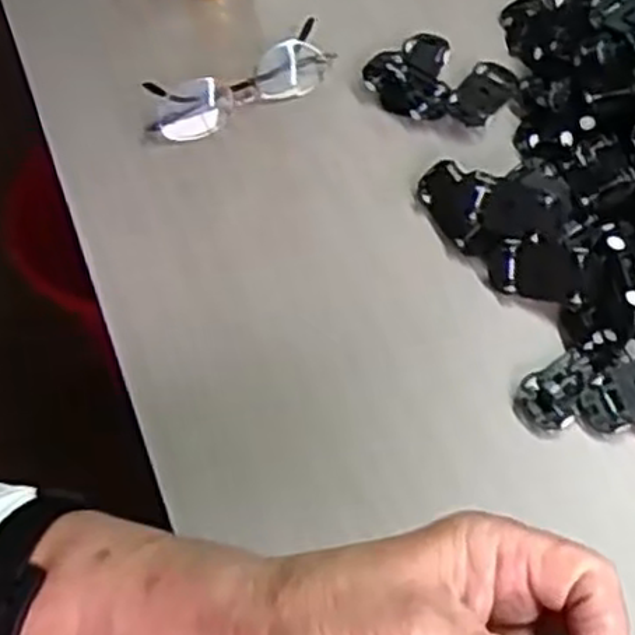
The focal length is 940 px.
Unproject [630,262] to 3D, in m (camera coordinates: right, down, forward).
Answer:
(0.166, -0.029, 0.487)

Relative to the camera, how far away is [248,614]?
1.022 feet

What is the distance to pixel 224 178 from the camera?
587 millimetres

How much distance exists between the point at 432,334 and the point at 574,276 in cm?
8.3

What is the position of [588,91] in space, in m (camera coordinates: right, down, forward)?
(0.159, -0.133, 0.535)

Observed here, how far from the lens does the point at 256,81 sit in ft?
2.06

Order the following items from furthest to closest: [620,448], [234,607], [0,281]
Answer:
1. [0,281]
2. [620,448]
3. [234,607]

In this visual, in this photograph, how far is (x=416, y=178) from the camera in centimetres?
56.8

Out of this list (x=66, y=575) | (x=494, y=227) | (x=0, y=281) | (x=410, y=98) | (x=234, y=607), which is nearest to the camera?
(x=234, y=607)

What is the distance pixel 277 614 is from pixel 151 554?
0.203ft

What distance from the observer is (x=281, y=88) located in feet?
2.08

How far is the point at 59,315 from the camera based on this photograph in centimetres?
123.1

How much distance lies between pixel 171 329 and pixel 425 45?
0.25 meters

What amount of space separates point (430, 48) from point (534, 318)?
21.3 cm

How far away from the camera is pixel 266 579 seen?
12.36 inches

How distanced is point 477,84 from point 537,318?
0.18 m

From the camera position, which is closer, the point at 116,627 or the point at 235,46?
the point at 116,627

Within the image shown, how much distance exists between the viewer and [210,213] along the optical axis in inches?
22.62

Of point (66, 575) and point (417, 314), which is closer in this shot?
point (66, 575)

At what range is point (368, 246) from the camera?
0.55 meters

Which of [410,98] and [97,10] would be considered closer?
[410,98]

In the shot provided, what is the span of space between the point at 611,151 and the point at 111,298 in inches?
11.75

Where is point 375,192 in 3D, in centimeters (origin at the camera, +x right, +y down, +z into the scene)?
(3.6, -7.7, 57.1)
